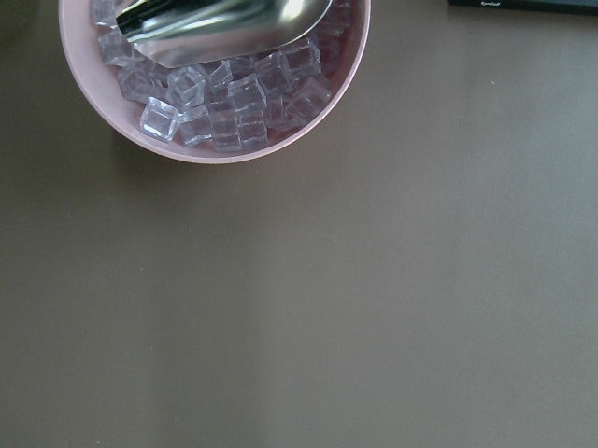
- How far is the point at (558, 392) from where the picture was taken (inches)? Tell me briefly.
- 14.4in from the camera.
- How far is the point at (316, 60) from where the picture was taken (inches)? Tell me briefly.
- 12.0in from the camera.
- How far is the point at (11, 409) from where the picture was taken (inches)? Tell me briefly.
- 14.8in from the camera.
